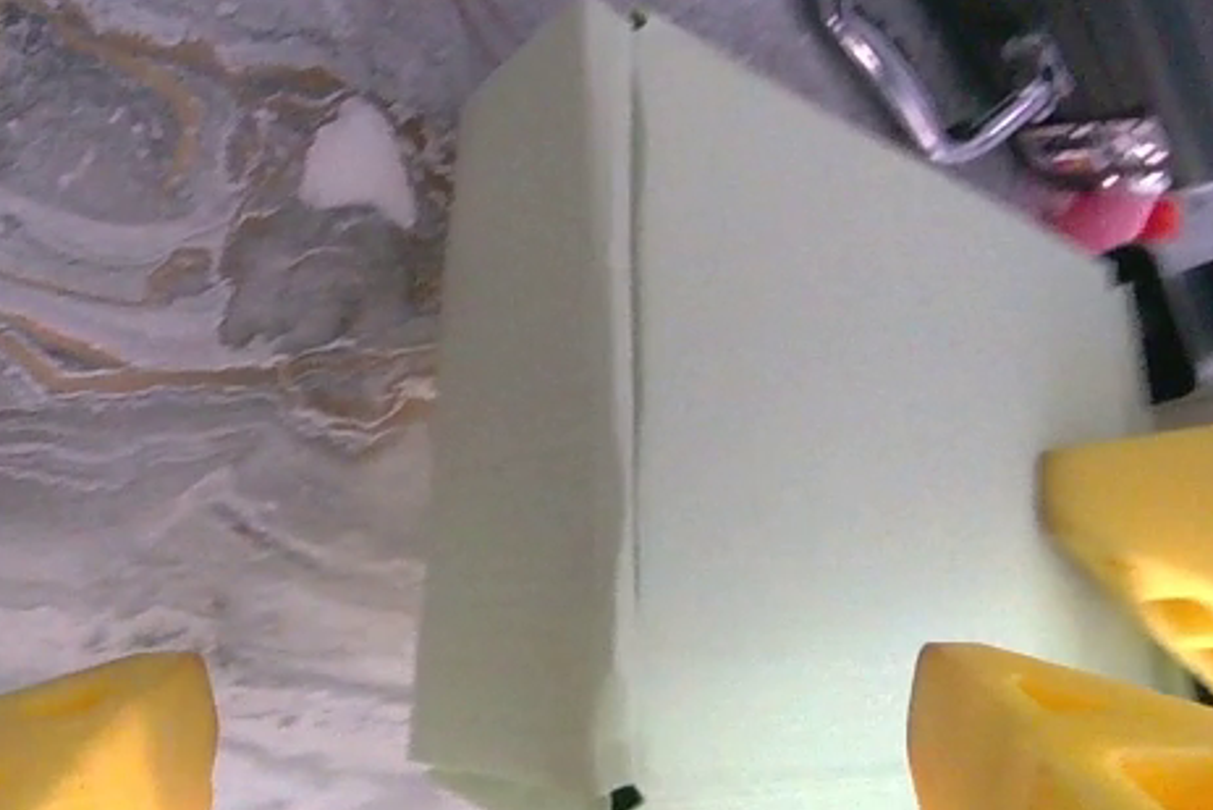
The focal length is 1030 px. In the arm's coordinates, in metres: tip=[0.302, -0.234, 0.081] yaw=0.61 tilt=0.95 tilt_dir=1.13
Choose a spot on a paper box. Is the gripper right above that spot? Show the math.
Paper box: at (844, 449)
Where the gripper would land: (173, 576)
Error right in the image: about 0.067 m
Error up in the image: about 0.014 m
Image right, in the arm's axes = (cos(yaw), sin(yaw)) = (cos(0.61), sin(0.61)) = (0.820, 0.573)
Image up, in the arm's axes = (-sin(yaw), cos(yaw)) = (-0.573, 0.820)
Move = error right * image right + error up * image up = 0.067 * (0.820, 0.573) + 0.014 * (-0.573, 0.820) = (0.047, 0.050) m
New position = tip + move = (0.302, -0.234) + (0.047, 0.050) = (0.349, -0.184) m
Distance to move = sqrt(0.047^2 + 0.050^2) = 0.069 m
Lined up (within 0.02 m)? 0.069 >= 0.02, so no
